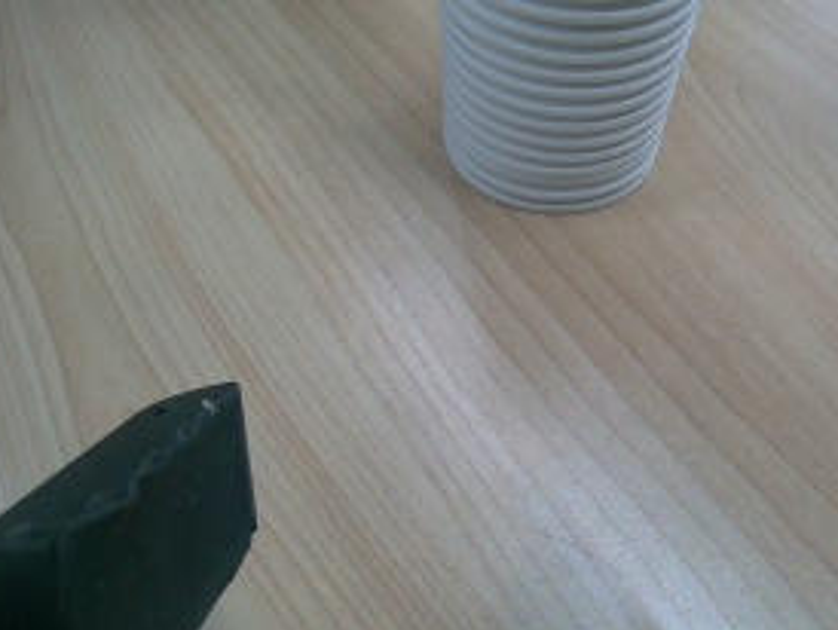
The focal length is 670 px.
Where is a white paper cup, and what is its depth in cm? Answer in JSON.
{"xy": [564, 68], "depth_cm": 16.8}
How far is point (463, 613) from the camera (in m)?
0.148
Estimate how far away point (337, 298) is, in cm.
19.2
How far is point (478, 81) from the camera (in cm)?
18.2
